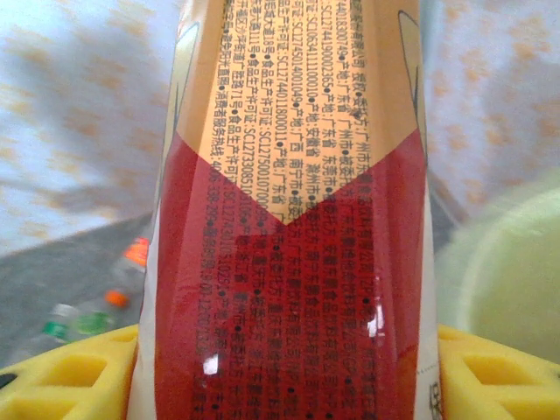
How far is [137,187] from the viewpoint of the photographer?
663 millimetres

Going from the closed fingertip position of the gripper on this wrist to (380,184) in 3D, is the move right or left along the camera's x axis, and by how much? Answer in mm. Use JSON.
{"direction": "right", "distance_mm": 18}

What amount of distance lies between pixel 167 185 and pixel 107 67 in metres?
0.534

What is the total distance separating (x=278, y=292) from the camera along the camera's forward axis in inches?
2.38

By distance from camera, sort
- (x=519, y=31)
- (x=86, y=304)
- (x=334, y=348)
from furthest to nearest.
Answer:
(x=86, y=304), (x=519, y=31), (x=334, y=348)

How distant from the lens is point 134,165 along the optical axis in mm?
629

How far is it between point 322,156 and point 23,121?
63.3 centimetres

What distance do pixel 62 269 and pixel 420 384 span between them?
73.6 cm

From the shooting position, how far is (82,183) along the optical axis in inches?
24.77

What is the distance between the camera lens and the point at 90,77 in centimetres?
50.7

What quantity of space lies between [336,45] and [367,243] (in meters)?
0.043

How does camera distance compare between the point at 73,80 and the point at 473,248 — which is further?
the point at 73,80

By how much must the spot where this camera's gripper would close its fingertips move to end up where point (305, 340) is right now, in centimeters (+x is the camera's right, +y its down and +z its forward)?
(0.3, -1.2, -3.5)

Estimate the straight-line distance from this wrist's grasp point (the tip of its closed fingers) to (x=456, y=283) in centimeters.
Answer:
13.8

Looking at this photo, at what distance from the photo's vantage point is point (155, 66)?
0.517 m

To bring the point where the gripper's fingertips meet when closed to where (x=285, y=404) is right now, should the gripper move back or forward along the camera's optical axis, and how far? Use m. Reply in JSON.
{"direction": "back", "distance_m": 0.038}

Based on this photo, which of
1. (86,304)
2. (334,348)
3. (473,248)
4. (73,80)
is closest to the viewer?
(334,348)

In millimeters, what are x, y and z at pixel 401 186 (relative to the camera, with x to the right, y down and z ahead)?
(22, -4, 65)

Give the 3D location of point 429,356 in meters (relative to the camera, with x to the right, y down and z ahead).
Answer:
(0.027, 0.028, 0.063)

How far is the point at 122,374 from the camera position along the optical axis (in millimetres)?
66

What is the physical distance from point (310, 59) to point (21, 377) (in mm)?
84

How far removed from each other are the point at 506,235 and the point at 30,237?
811mm

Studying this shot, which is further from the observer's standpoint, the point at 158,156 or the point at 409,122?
the point at 158,156

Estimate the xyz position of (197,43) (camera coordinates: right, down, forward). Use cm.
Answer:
(-1.9, -3.6, 7.5)

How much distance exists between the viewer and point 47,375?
0.218ft

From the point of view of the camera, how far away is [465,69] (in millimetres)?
493
